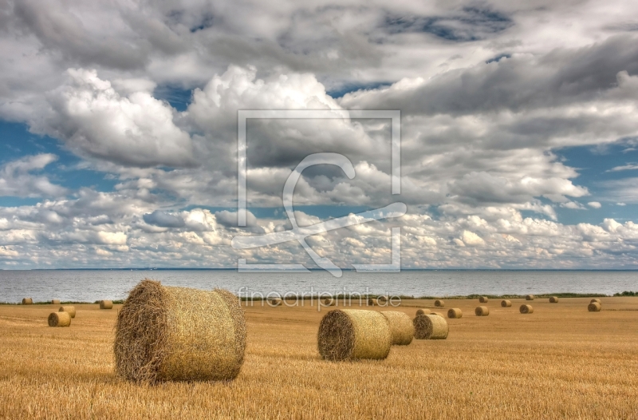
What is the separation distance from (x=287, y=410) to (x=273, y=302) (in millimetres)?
55327

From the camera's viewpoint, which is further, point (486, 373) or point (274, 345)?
point (274, 345)

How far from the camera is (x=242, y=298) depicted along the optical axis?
75.4m

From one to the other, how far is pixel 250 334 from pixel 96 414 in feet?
69.4

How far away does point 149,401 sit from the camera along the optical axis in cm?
881

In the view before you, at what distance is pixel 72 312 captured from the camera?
120 feet

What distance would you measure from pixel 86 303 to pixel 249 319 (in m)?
25.7

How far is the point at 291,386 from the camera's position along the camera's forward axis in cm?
1070

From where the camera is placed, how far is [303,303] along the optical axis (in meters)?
63.7

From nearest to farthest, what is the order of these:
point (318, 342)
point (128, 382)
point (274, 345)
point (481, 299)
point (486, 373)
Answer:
point (128, 382) < point (486, 373) < point (318, 342) < point (274, 345) < point (481, 299)

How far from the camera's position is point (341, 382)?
11.5m

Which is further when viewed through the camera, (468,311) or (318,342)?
(468,311)

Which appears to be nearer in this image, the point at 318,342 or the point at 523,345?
the point at 318,342

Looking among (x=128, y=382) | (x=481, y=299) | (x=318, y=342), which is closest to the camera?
(x=128, y=382)

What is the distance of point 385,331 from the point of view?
1723 centimetres

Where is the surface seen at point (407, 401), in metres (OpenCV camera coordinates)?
(1.53, 3.30, 9.38)

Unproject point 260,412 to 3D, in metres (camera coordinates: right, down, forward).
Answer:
(-0.89, 3.06, 8.24)

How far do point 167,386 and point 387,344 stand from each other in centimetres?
846

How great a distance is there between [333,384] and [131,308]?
4510 mm

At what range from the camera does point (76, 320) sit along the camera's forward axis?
34.5 meters

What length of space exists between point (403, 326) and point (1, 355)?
14338 millimetres

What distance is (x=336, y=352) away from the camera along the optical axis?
662 inches

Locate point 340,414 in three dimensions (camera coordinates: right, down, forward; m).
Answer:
(0.32, 3.11, 8.31)
